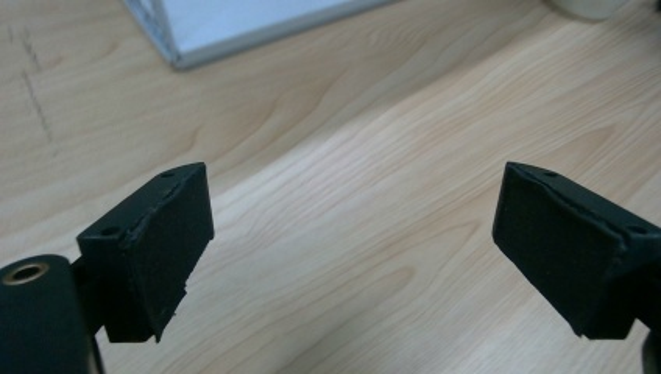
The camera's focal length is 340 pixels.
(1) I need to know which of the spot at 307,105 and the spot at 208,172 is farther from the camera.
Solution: The spot at 307,105.
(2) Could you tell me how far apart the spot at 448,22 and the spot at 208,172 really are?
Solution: Around 9.5 inches.
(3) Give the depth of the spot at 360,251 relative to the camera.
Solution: Roughly 6.6 inches.
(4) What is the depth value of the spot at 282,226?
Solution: 6.7 inches from the camera.
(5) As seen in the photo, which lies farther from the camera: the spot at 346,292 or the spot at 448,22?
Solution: The spot at 448,22 lies farther out.
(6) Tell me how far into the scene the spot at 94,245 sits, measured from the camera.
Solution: Roughly 2.5 inches.
